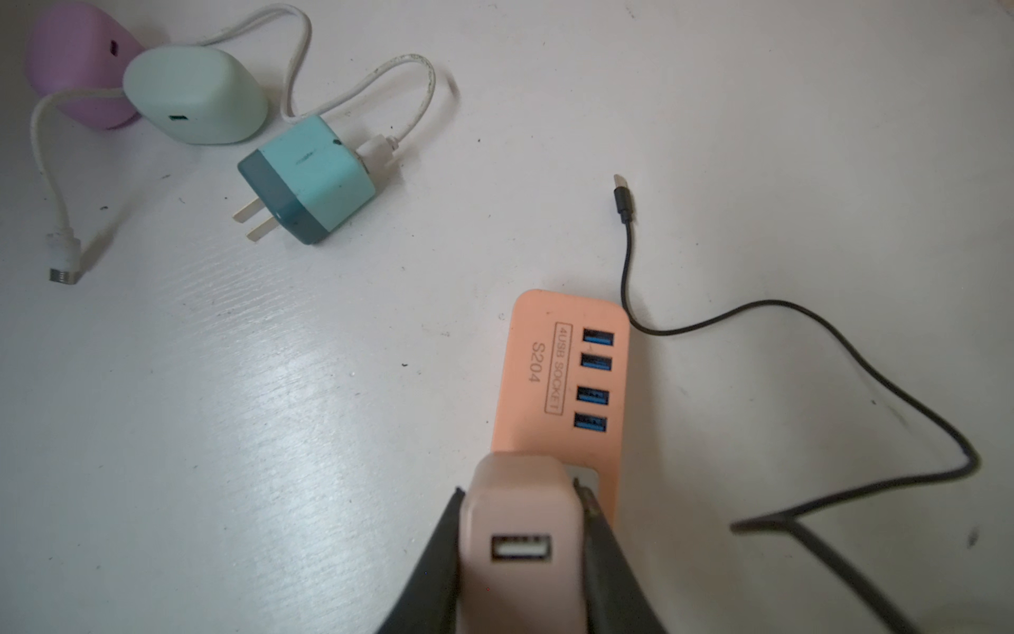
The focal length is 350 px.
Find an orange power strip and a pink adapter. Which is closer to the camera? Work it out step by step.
Orange power strip: at (553, 379), depth ~ 14.0 cm
Pink adapter: at (521, 511), depth ~ 7.2 cm
Compare the depths: 7.2 < 14.0
Answer: pink adapter
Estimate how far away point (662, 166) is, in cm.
19.9
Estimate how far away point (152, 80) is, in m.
0.181
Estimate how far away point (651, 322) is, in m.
0.177
